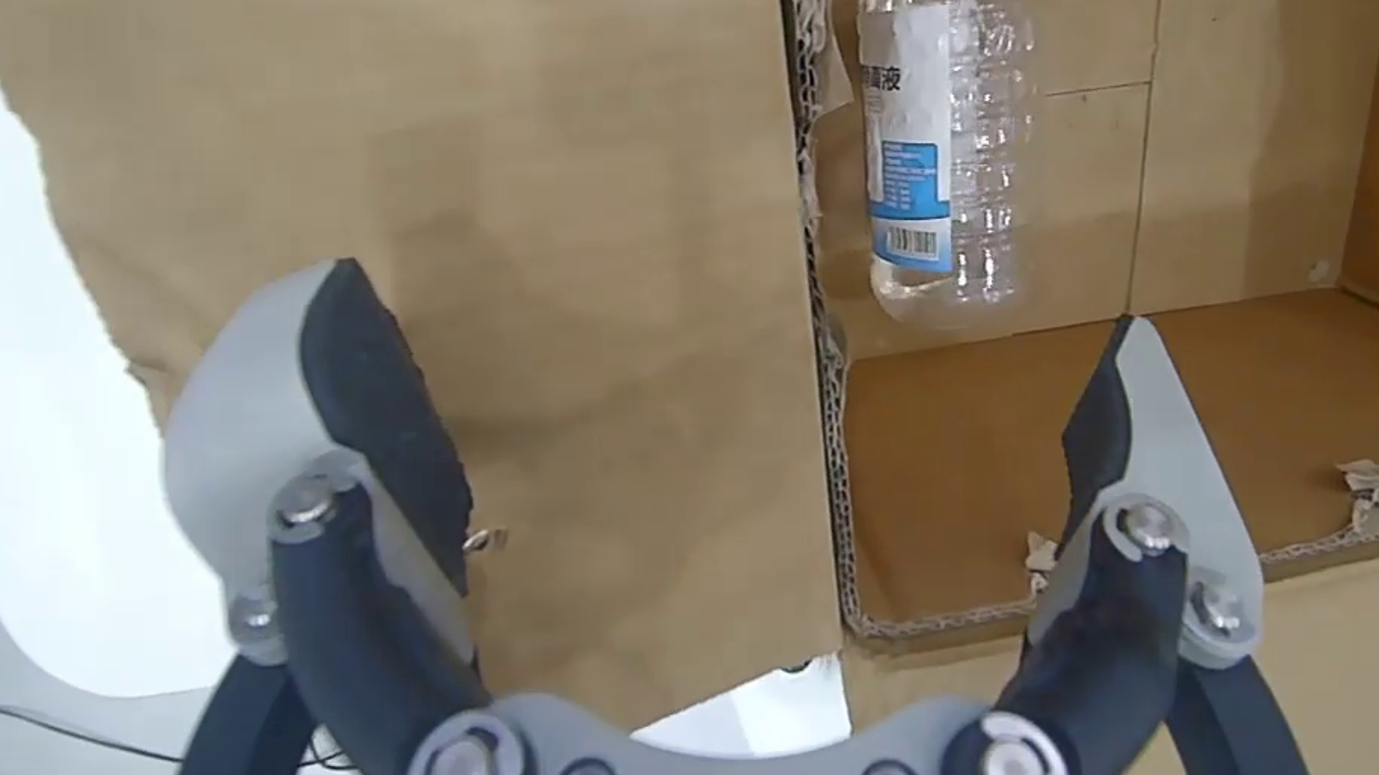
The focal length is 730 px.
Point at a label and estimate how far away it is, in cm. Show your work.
Pixel: (909, 45)
Edges: (905, 8), (908, 267)
Size in pixels = sqrt((908 - 905)^2 + (267 - 8)^2) = 259 px
Actual size: about 9.0 cm
Depth = focal length * actual size / size in pixels = 730 * 9.0 / 259 = 25.4 cm
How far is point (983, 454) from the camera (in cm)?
26.0
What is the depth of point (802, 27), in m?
0.141
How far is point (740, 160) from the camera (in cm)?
14.1
